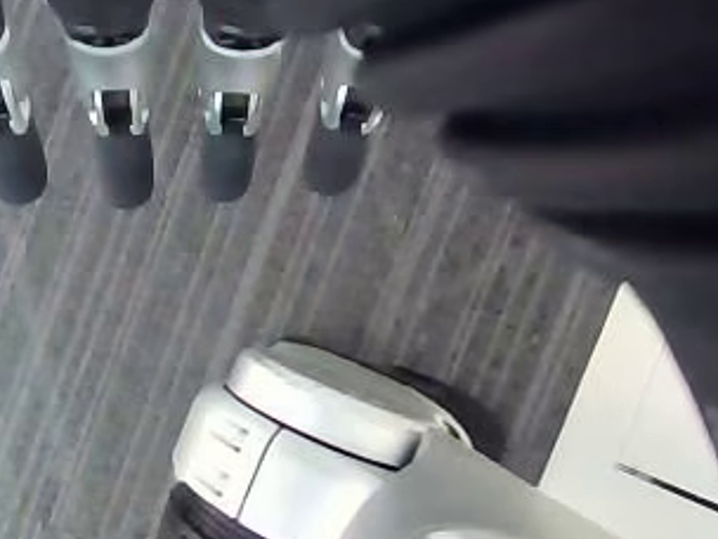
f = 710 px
The surface at [589, 223] lies at a distance from the surface at [20, 325] of about 55.4cm.
In the comparison between the surface at [612, 329] and the surface at [360, 60], the closer to the camera is the surface at [360, 60].
The surface at [589, 223] lies at roughly 8.0cm from the camera.
The picture puts the surface at [20, 325] at a depth of 54.5cm.
The straight-line distance between the surface at [112, 43] and the surface at [601, 138] is 14.1cm.
The camera is separated from the surface at [601, 138] by 7.1cm.
